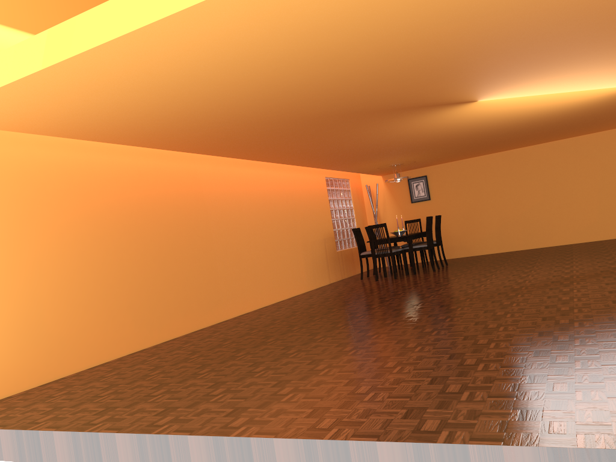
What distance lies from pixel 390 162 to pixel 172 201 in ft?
12.8

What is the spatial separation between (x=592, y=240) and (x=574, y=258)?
240 cm

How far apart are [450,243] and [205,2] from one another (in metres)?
8.16

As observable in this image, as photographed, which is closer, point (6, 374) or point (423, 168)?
point (6, 374)

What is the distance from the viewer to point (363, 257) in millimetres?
8196

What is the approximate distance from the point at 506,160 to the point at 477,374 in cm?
739

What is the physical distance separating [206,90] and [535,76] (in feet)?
8.48

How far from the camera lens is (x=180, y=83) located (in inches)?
118

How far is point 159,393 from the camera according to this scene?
9.96 feet

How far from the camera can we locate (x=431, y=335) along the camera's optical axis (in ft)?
11.2

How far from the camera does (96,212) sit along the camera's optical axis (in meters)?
4.48

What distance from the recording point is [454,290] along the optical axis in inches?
211

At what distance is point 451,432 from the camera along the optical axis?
1.84m

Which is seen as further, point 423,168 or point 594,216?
point 423,168

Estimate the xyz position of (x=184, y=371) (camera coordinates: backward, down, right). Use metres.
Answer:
(-3.52, 0.93, -0.82)

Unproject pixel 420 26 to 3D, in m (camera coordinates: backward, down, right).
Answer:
(-2.71, -1.04, 0.57)

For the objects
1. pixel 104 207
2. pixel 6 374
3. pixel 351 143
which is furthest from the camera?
pixel 351 143

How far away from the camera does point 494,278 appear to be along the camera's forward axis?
19.1 ft

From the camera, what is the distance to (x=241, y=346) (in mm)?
4093

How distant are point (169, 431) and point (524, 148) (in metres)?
8.21

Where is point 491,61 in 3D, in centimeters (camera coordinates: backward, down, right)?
(-353, -113, 122)

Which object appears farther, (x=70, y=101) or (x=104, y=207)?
(x=104, y=207)

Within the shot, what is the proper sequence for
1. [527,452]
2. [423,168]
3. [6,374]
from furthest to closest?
[423,168] > [6,374] > [527,452]
